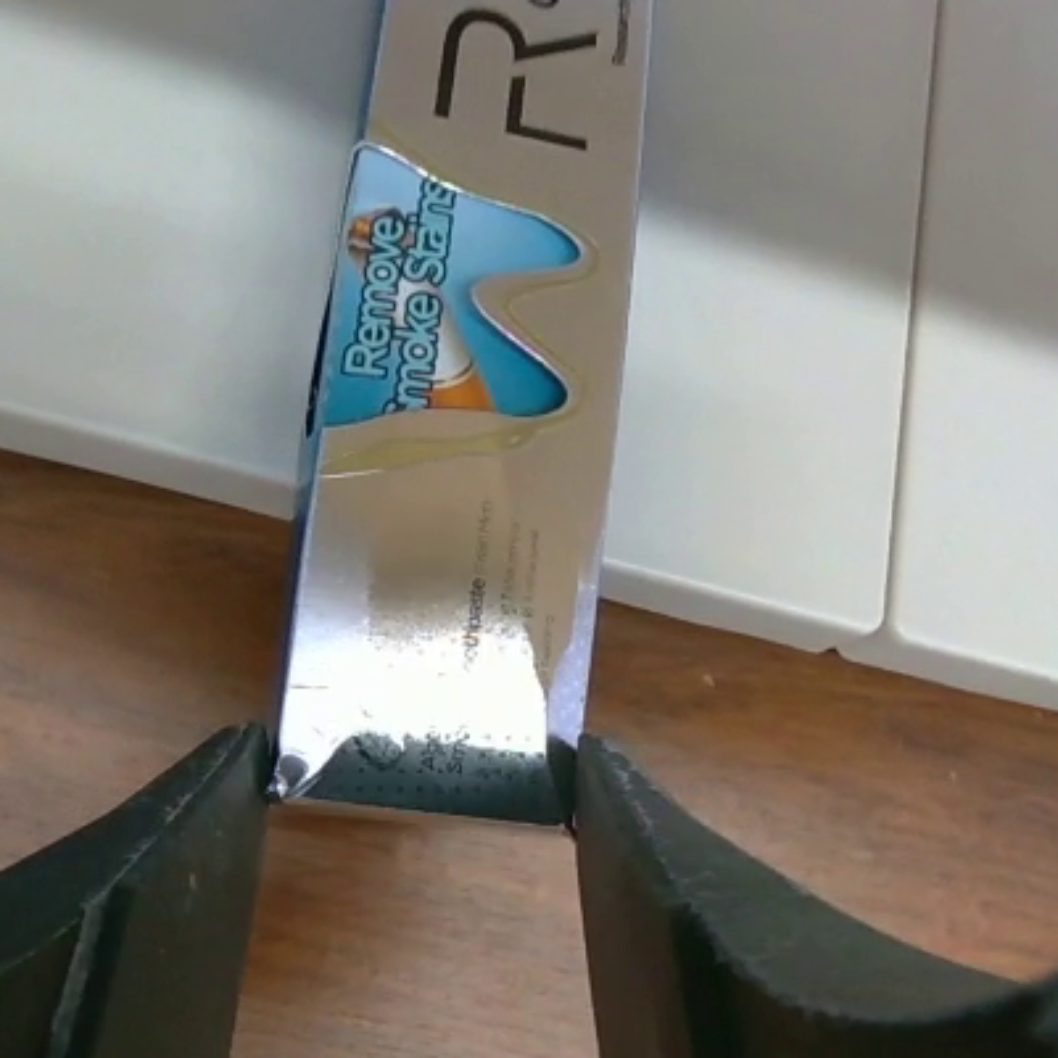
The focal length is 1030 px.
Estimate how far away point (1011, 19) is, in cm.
25.5
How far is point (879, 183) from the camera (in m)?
0.24
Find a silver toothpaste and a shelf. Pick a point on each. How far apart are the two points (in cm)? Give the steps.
Silver toothpaste: at (460, 452), depth: about 15.6 cm
Shelf: at (64, 241), depth: about 19.0 cm
Difference across the image: about 8.6 cm
Depth difference = 19.0 - 15.6 = 3.4 cm
Total distance = sqrt(difference across the image^2 + depth difference^2) = sqrt(8.6^2 + 3.4^2) = 9.2 cm
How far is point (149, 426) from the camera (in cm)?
18.6
